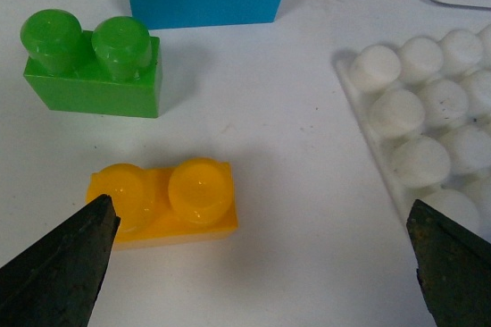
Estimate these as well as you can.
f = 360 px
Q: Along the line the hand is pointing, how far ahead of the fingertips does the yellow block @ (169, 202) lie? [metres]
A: 0.040
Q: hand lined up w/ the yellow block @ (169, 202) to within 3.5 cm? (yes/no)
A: No.
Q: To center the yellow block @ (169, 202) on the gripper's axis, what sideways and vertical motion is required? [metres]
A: 0.034 to the left, 0.031 down
